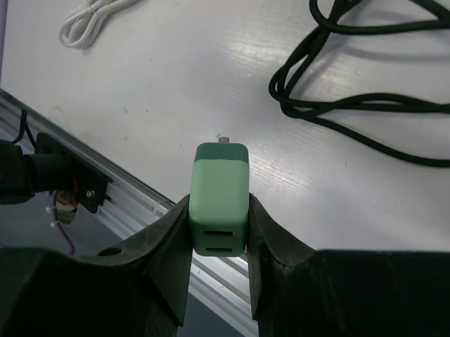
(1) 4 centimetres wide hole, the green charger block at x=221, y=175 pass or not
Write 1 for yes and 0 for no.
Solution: 1
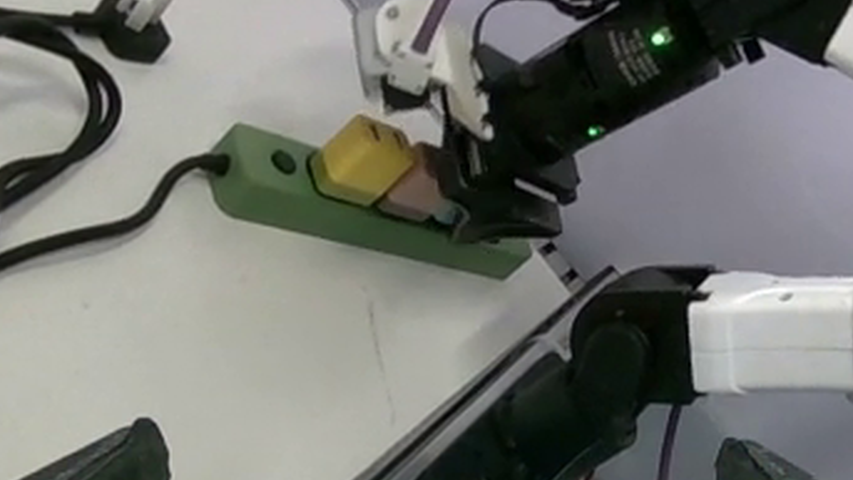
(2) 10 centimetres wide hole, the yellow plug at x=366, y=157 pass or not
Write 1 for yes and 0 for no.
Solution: 1
